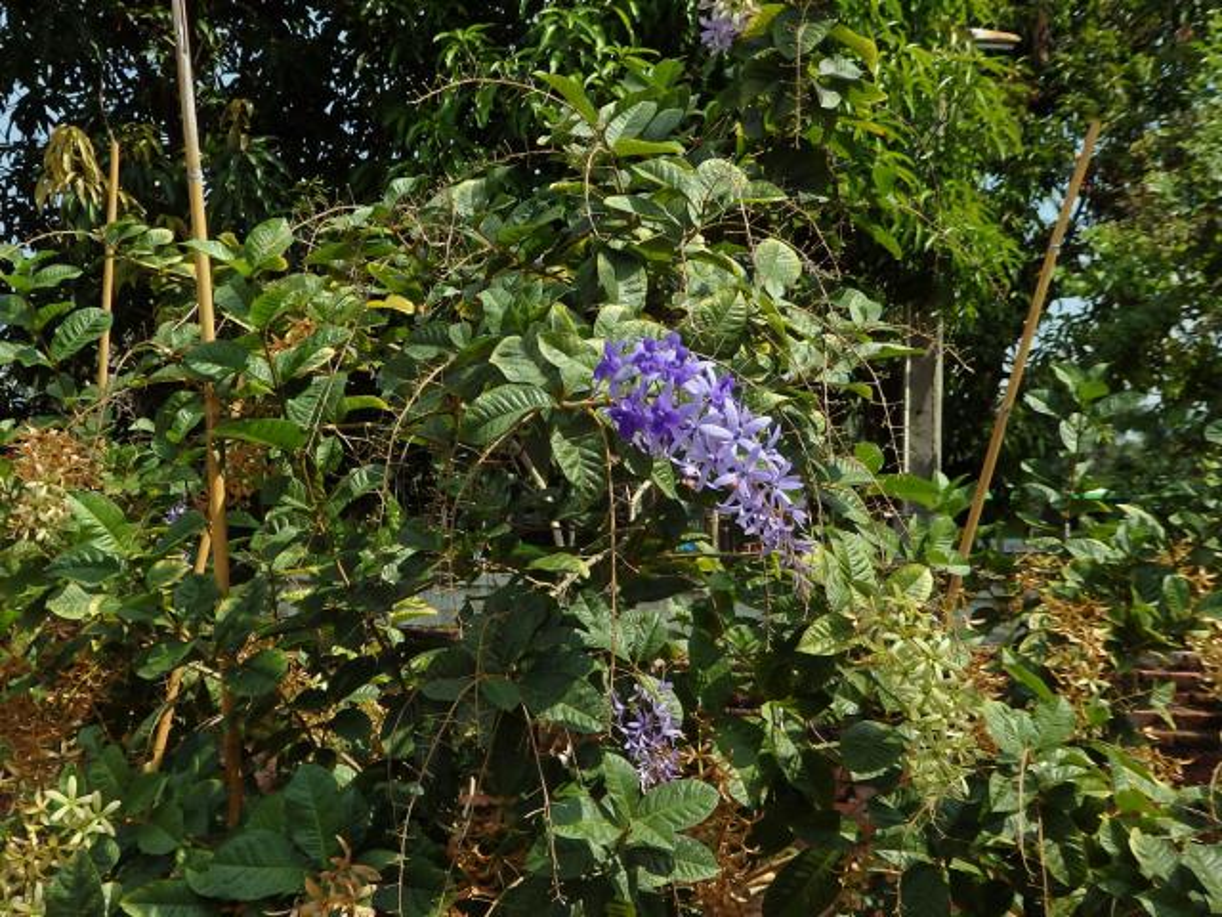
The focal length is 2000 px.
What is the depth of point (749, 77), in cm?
262.6
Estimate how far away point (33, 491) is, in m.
2.428
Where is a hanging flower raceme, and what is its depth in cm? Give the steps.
Pixel: (707, 436)
Endpoints: (611, 342), (808, 549)
Size in the image = sqrt((808 - 611)^2 + (549 - 342)^2) = 286 px
True size ≈ 28.9 cm
Distance = focal length * true size / size in the image = 2000 * 28.9 / 286 = 202.1 cm
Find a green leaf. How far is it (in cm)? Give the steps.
Pixel: (249, 870)
Endpoints: (188, 879), (300, 862)
Size in the image = sqrt((300 - 188)^2 + (879 - 862)^2) = 113 px
True size ≈ 11.9 cm
Distance = focal length * true size / size in the image = 2000 * 11.9 / 113 = 210.6 cm
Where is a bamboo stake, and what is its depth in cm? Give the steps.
Pixel: (1022, 362)
Endpoints: (949, 621), (1095, 121)
Size in the image = sqrt((1095 - 949)^2 + (621 - 121)^2) = 521 px
True size ≈ 72.4 cm
Distance = focal length * true size / size in the image = 2000 * 72.4 / 521 = 277.9 cm
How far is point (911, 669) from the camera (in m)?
2.161
